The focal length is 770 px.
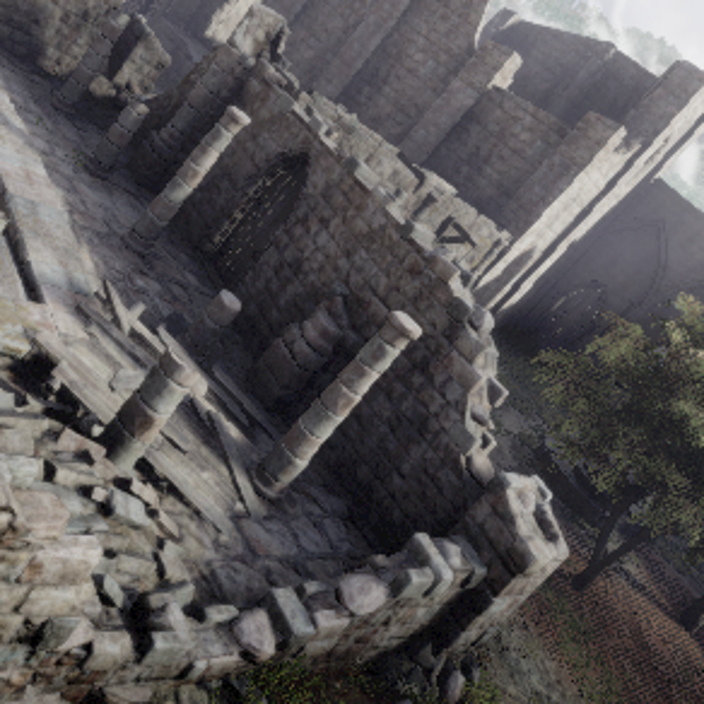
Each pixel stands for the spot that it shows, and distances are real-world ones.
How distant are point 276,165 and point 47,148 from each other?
18.8ft

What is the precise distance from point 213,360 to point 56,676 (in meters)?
8.65

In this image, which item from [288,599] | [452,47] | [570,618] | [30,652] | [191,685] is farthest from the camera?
[452,47]

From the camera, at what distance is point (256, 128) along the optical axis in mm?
19575

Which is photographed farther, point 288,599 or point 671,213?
point 671,213

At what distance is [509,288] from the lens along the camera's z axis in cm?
3304

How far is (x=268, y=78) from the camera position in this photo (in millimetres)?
19863

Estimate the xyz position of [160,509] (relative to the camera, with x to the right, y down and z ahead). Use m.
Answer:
(-2.68, 2.11, 10.91)

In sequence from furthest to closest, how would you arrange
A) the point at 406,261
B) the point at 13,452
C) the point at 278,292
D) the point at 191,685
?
the point at 278,292 > the point at 406,261 > the point at 191,685 > the point at 13,452

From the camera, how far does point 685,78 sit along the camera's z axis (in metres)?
29.9

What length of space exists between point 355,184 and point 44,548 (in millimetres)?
12161

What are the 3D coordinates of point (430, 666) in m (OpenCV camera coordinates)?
(1.28, 5.16, 13.74)

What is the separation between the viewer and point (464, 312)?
48.4 feet

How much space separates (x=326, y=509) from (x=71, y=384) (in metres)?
5.48

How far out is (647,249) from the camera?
35.8 m

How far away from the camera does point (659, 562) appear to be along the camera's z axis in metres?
26.7

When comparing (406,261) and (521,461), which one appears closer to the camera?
(406,261)

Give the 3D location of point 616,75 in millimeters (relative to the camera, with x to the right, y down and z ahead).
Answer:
(12480, -13249, 35813)

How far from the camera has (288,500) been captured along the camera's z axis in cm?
1416

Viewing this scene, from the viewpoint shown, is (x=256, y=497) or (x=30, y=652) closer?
(x=30, y=652)

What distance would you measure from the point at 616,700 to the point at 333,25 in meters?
26.5

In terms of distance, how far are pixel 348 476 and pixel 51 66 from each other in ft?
54.3

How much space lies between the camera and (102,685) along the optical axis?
29.1 feet
